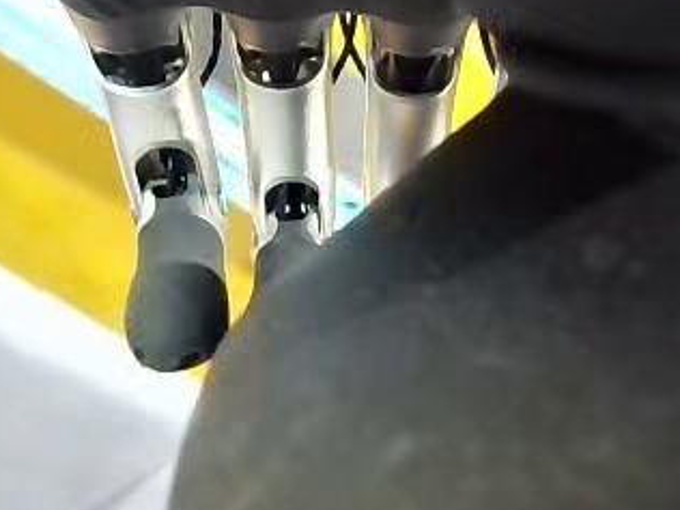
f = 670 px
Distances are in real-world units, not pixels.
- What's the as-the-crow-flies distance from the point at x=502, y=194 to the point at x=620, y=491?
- I'd say 1.4 in.
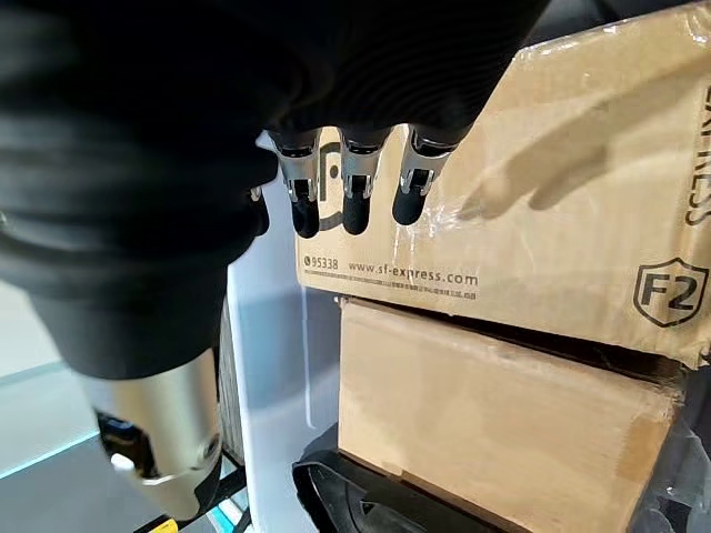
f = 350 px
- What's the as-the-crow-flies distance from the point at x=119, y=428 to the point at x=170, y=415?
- I'd say 0.4 in.
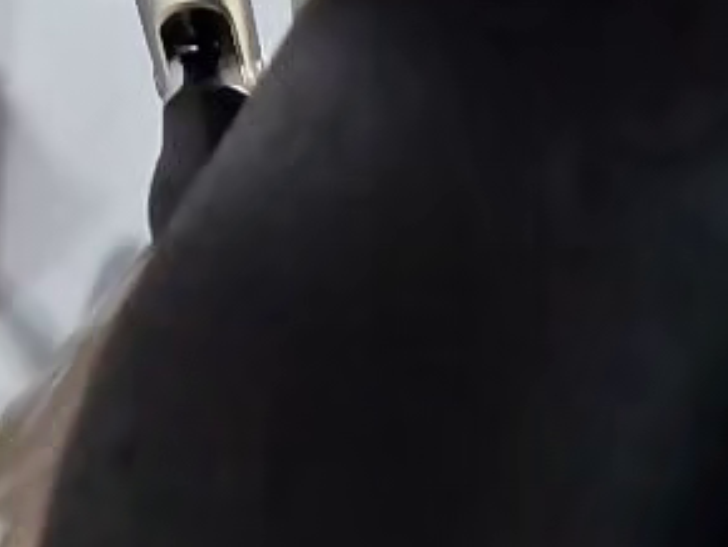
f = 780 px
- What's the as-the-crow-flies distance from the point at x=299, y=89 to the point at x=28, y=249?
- I'd say 8.4 in.
